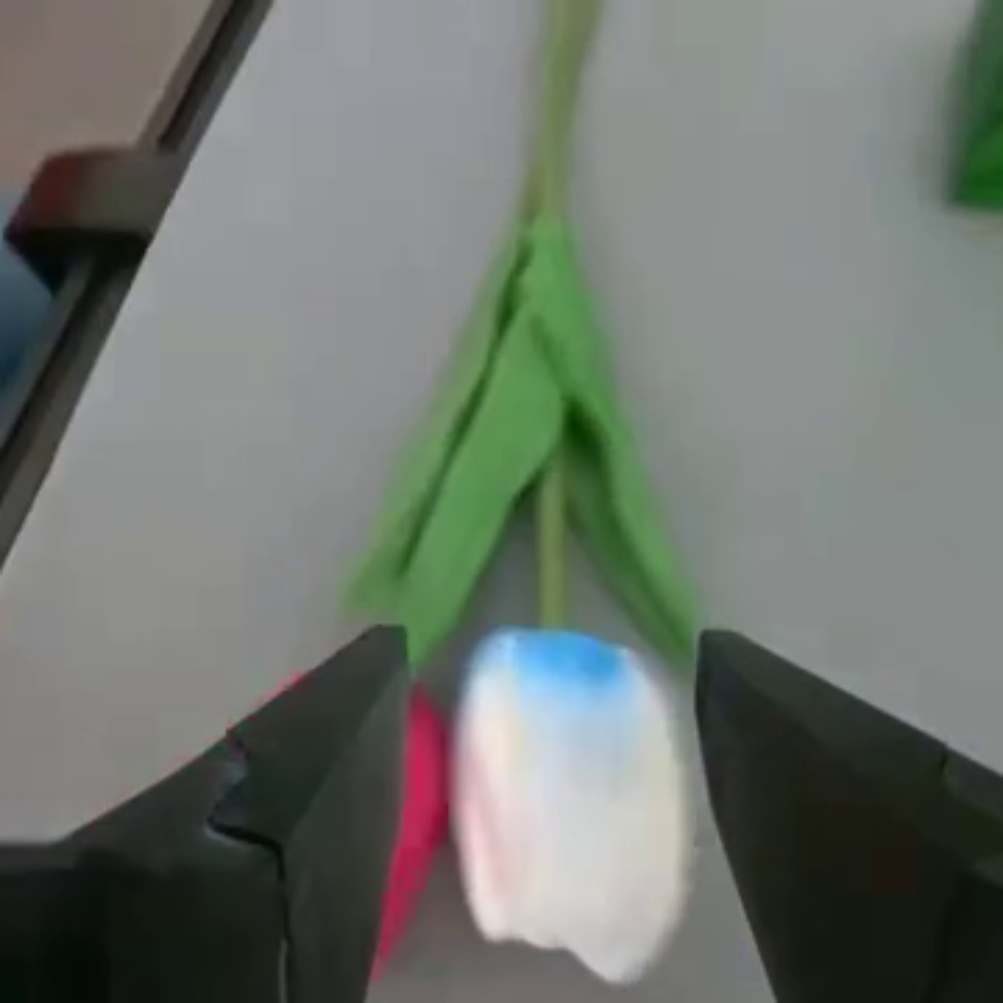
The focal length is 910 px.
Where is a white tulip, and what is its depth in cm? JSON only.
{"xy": [561, 787], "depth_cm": 13.2}
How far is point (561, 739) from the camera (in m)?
0.134
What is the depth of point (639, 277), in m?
0.192
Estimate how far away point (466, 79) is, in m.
0.222
